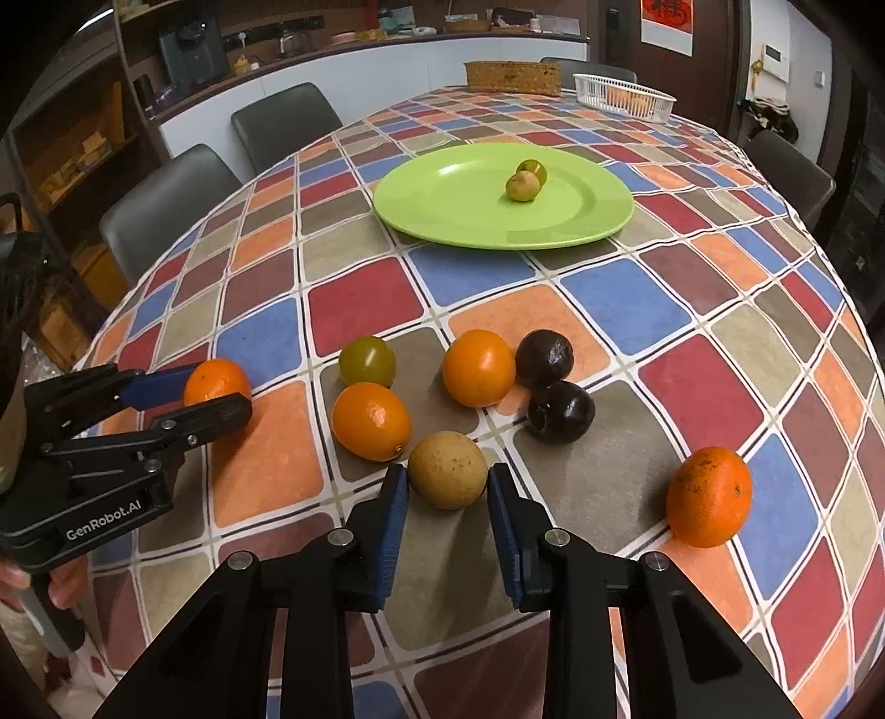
**Question:** how wide would u say the round brown fruit at (448, 470) is
[centimeters] No need to be exact.
**Answer:** 3cm.

**Question:** Estimate depth: the green tomato at (366, 361). [centimeters] No need to be exact.
**Answer:** 15cm.

**Question:** What's the distance from my viewpoint to the round brown fruit at (448, 470), in centimeters? No need to be exact.
**Answer:** 11cm.

